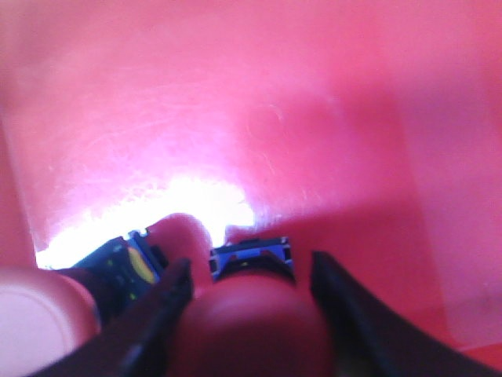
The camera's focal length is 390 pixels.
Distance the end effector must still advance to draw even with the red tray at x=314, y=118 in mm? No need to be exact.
61mm
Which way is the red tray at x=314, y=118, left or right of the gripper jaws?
right
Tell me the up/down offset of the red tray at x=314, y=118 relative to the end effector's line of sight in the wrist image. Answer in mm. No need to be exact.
38mm up
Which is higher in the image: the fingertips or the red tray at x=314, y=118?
the red tray at x=314, y=118
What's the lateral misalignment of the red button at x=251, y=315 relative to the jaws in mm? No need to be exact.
2mm left
